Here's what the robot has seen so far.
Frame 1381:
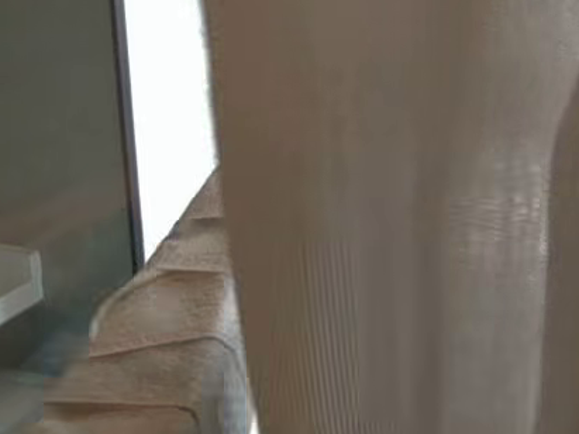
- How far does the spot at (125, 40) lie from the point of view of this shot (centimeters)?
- about 124 cm
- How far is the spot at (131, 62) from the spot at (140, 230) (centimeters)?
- about 23 cm
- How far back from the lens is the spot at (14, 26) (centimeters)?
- about 128 cm
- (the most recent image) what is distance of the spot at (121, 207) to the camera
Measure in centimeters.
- about 131 cm
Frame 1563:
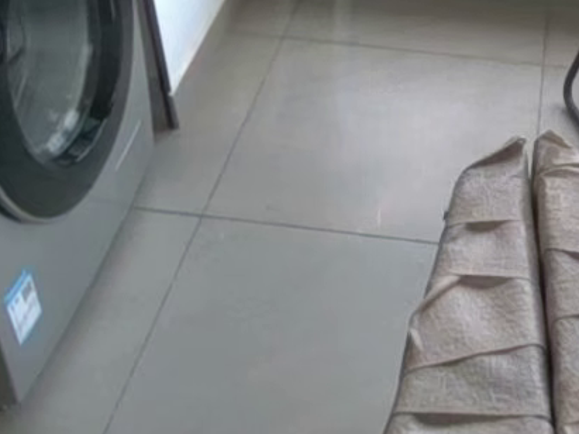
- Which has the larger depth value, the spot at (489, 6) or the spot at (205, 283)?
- the spot at (489, 6)
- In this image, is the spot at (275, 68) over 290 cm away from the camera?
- no
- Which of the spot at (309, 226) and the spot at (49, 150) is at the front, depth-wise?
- the spot at (49, 150)
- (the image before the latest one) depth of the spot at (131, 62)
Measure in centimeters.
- about 125 cm
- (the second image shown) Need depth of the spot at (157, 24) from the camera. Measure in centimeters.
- about 159 cm
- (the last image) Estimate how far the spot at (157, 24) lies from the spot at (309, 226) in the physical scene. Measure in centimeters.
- about 42 cm
